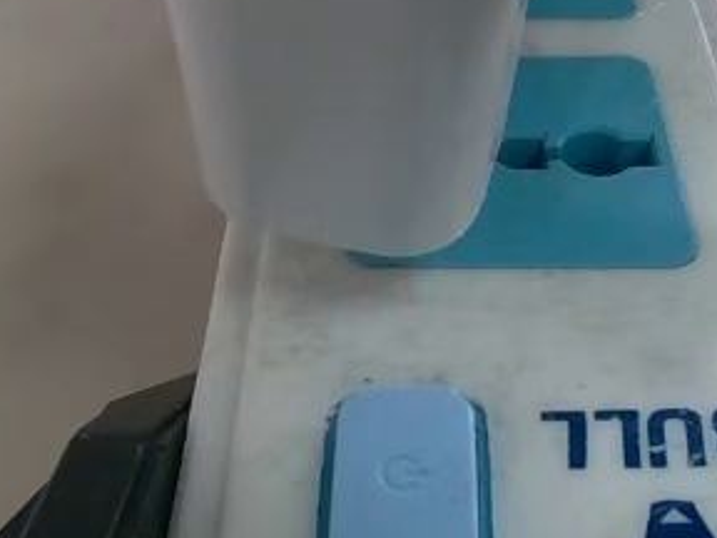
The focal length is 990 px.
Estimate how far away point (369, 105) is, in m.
0.069
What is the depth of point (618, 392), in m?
0.082
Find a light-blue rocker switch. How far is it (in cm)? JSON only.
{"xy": [402, 509], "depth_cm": 7.1}
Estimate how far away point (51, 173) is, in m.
0.146
